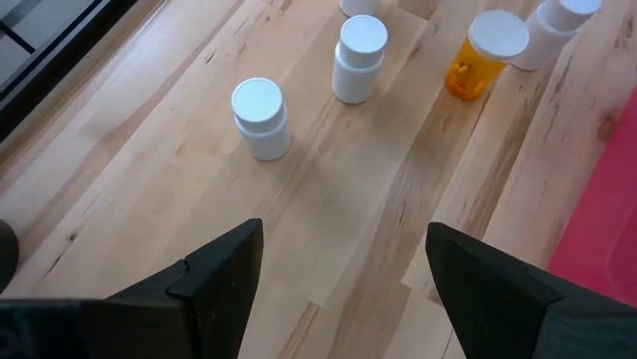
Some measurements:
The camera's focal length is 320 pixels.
- Someone named the side of the white bottle near 359,53 that the pill bottle near 496,41 is on and got it wrong. Which side did they name, left or right?
= left
- From the point of view of a person staring straight into this camera, is the pill bottle near 496,41 toward their left or right?
= left
